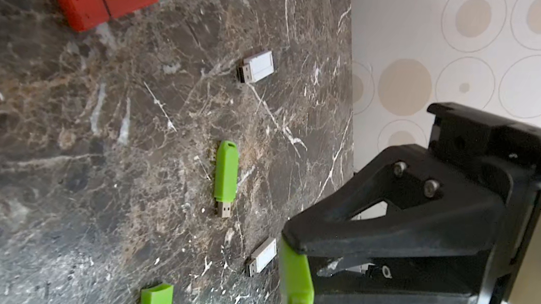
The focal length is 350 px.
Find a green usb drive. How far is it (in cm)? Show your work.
Position in the image: (225, 189)
Endpoints: (223, 217), (228, 141)
Size in pixels = sqrt((228 - 223)^2 + (217 - 141)^2) = 76 px
Physical size: about 5.5 cm
Distance from the camera = focal length * physical size / size in pixels = 350 * 5.5 / 76 = 25.3 cm
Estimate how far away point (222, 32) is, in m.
0.257
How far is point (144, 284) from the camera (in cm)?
20.7
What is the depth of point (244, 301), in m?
0.327
